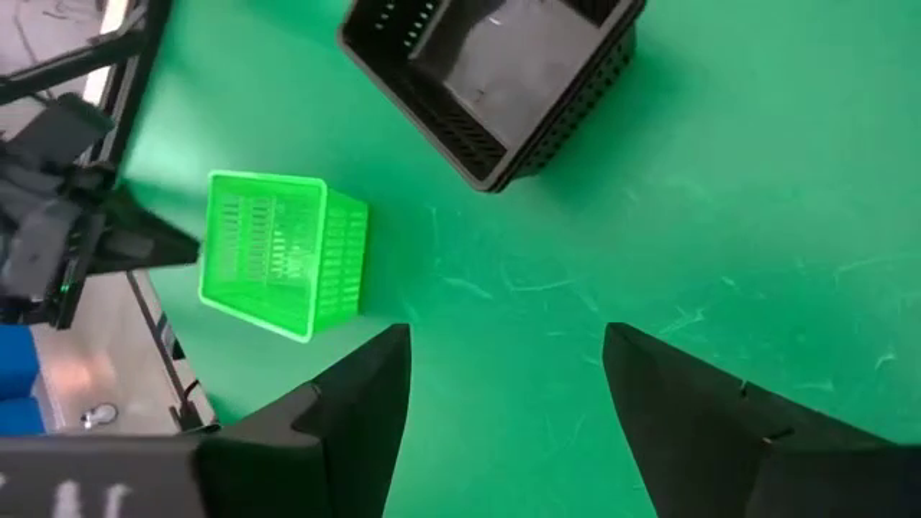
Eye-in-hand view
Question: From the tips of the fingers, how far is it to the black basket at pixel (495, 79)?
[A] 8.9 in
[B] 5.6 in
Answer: A

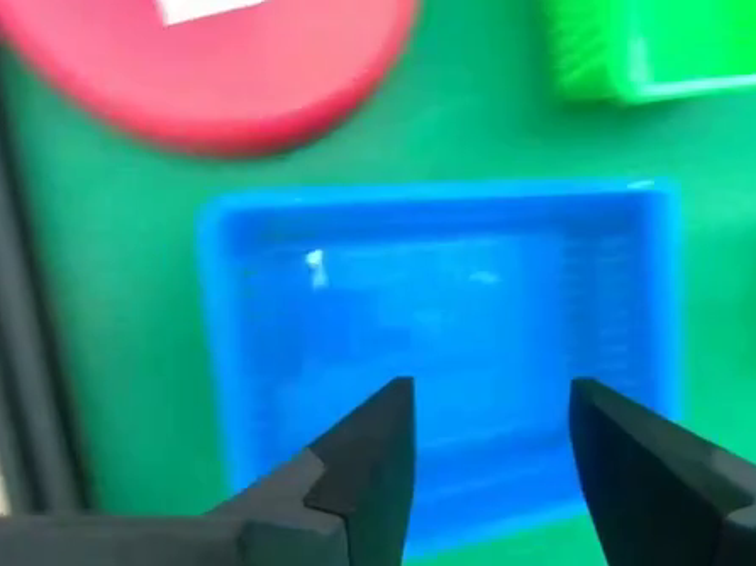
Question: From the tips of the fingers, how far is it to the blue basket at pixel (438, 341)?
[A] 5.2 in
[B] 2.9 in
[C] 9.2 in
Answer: A

